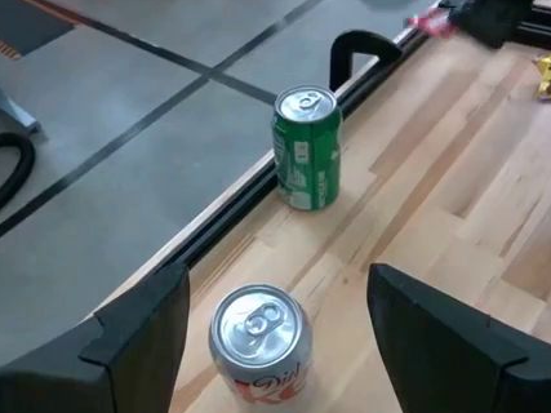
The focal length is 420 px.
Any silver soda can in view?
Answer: yes
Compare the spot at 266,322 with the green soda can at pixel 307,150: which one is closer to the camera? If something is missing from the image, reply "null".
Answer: the spot at 266,322
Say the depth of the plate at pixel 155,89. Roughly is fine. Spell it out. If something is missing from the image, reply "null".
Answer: null
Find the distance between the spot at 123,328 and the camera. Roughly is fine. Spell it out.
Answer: seven centimetres
